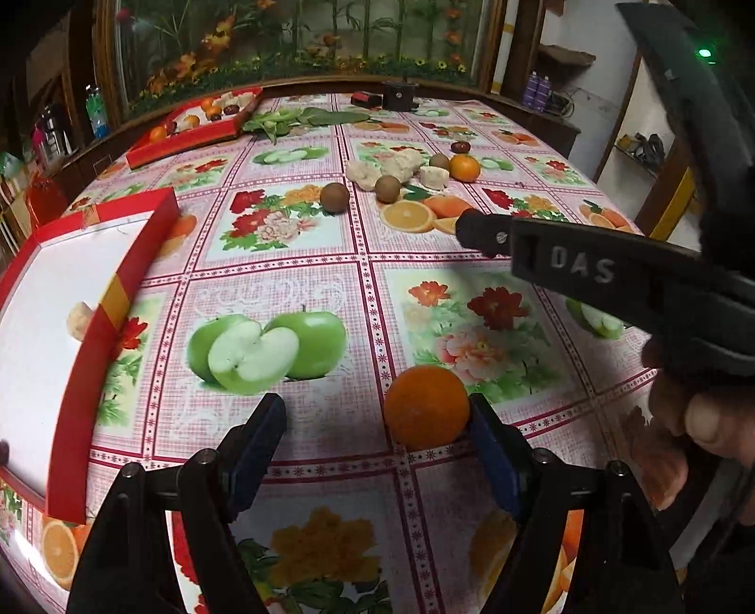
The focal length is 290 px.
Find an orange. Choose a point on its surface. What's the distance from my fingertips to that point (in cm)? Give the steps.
Where the fingertips would meet: at (373, 395), depth ≈ 13.1 cm
Orange: at (425, 408), depth ≈ 10.4 cm
Forward = object depth − fingertip depth = 10.4 − 13.1 = -2.7 cm
Right of the fingertips ≈ 1.9 cm
Down from the fingertips ≈ -0.2 cm
Distance = √(forward² + right² + down²) = √((-2.7)² + 1.9² + (-0.2)²) = 3.3 cm
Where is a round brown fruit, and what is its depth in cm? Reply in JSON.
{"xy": [334, 197], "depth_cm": 20.0}
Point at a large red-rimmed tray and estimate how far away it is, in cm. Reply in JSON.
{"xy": [226, 129], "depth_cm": 30.9}
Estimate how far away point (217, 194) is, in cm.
23.2
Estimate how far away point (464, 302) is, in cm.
17.0
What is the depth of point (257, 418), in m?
0.096
